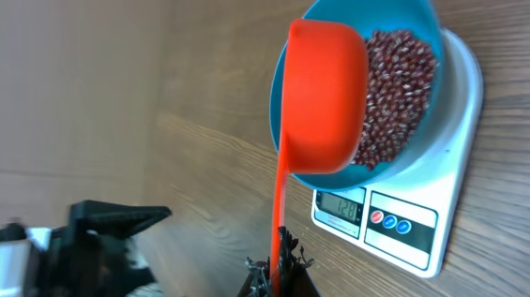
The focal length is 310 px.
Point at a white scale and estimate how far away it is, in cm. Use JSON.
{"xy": [388, 215], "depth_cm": 28.6}
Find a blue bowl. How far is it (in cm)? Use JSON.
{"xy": [388, 15], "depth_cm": 25.6}
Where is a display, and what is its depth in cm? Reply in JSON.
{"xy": [337, 205], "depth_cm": 33.6}
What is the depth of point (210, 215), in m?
0.595
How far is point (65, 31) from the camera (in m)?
0.740
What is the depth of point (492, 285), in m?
0.235
